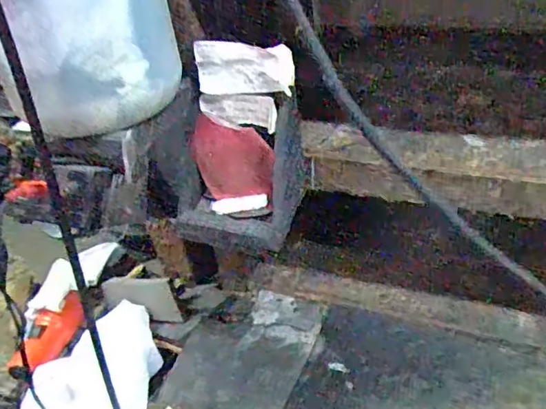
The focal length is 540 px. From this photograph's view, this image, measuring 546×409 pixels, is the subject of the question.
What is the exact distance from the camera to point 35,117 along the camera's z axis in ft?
1.277

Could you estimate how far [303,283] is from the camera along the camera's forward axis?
2.195ft

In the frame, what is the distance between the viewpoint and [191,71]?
49.7 cm

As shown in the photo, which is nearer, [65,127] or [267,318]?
[65,127]

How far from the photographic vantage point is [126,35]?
15.66 inches

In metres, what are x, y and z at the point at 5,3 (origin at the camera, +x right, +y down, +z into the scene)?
(-0.176, -0.133, 0.354)

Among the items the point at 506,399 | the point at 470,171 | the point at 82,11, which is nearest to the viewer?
the point at 82,11

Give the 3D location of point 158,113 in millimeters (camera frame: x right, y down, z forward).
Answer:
(-97, -77, 455)

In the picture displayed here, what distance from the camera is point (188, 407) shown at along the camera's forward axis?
0.539 m

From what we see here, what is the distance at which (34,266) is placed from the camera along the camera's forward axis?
711 mm

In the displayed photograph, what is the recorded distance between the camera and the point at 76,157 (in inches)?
16.86

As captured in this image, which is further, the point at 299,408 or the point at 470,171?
the point at 299,408

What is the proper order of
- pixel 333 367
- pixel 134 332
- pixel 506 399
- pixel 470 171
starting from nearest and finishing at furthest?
pixel 470 171 < pixel 506 399 < pixel 333 367 < pixel 134 332

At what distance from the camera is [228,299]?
67.1 centimetres

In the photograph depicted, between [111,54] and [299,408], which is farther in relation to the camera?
[299,408]

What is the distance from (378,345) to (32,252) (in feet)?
1.491

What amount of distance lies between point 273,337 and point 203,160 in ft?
0.772

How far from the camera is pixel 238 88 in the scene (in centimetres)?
48.4

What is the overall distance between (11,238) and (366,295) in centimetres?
43.9

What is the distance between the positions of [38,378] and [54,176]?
0.899ft

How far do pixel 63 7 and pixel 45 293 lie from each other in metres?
0.408

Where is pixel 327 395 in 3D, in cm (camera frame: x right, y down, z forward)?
(5.5, 19.2, 54.1)

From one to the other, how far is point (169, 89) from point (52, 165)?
11.4 centimetres
